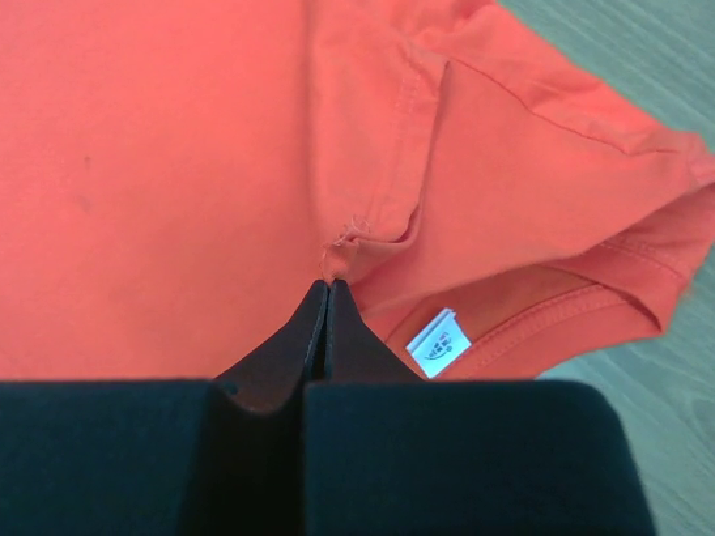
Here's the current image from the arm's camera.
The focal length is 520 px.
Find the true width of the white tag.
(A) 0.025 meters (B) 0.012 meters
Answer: A
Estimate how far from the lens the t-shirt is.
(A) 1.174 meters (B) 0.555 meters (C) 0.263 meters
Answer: C
